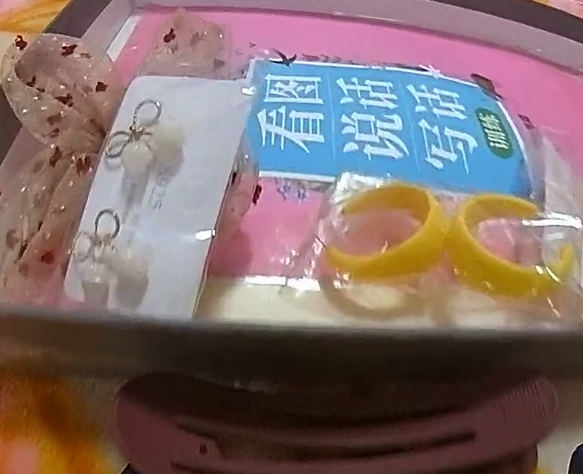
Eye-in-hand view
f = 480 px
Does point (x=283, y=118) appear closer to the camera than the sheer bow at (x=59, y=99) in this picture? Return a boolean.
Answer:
False
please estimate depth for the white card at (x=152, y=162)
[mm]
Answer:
119 mm
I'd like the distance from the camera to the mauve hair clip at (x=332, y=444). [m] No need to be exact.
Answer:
0.10 m
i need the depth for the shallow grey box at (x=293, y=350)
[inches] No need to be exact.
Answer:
4 in
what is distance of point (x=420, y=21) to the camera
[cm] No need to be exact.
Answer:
26 cm
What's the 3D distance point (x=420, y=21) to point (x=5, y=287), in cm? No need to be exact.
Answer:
25 cm
